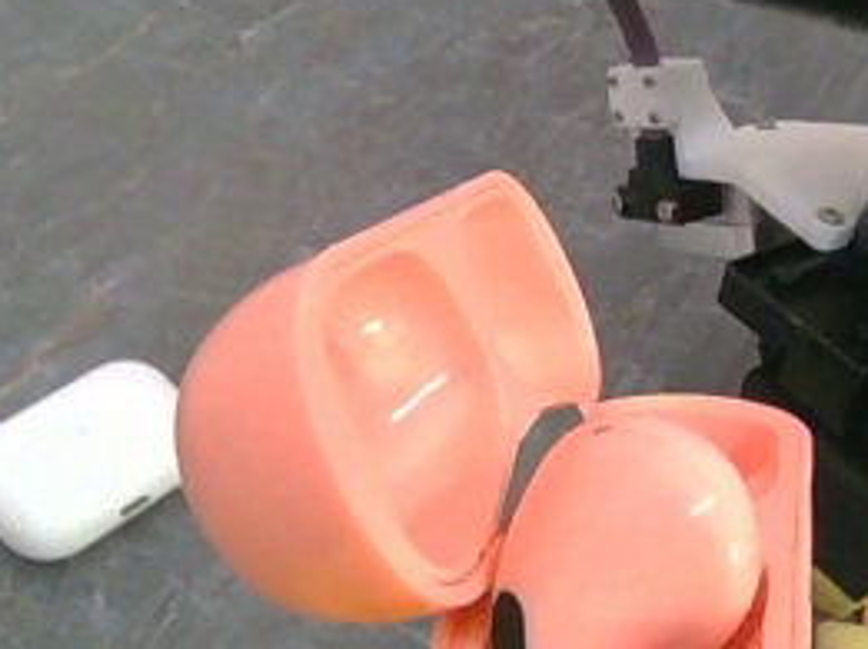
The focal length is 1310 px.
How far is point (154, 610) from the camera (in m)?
0.333
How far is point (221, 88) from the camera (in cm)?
49.2
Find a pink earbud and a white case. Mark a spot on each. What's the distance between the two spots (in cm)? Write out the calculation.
Pink earbud: pixel (630, 550), depth ≈ 7.3 cm
White case: pixel (78, 464), depth ≈ 34.2 cm
Difference across the image ≈ 14.2 cm
Depth difference = 34.2 − 7.3 = 26.9 cm
Distance = √(difference across the image² + depth difference²) = √(14.2² + 26.9²) = 30.4 cm
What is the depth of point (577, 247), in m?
0.440
